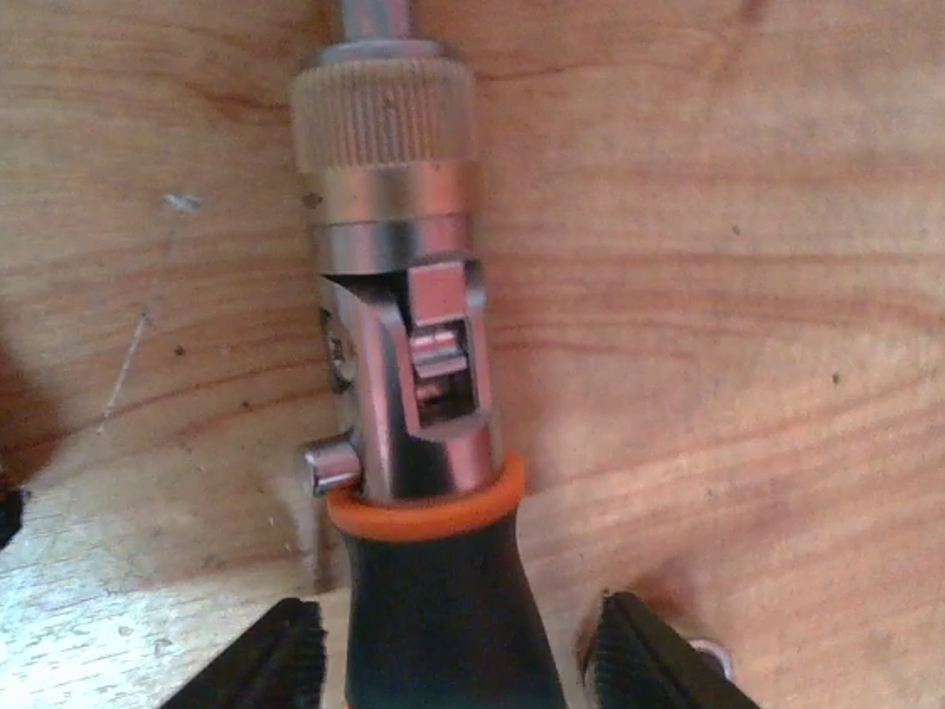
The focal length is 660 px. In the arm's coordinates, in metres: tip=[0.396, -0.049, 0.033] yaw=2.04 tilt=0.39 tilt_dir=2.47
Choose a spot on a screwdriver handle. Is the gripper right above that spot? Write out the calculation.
Screwdriver handle: at (447, 659)
Where the gripper would land: (462, 626)
Offset right in the picture ~ -0.006 m
Offset up in the picture ~ 0.004 m
Picture right, in the arm's axes = (cos(yaw), sin(yaw)) = (cos(2.04), sin(2.04)) = (-0.452, 0.892)
Picture up, in the arm's axes = (-sin(yaw), cos(yaw)) = (-0.892, -0.452)
Move = offset right * picture right + offset up * picture up = -0.006 * (-0.452, 0.892) + 0.004 * (-0.892, -0.452) = (-0.001, -0.007) m
New position = tip + move = (0.396, -0.049) + (-0.001, -0.007) = (0.395, -0.056) m
Length of the move = sqrt((-0.001)**2 + (-0.007)**2) = 0.007 m
Lined up (within 0.02 m)? 0.007 < 0.02, so yes
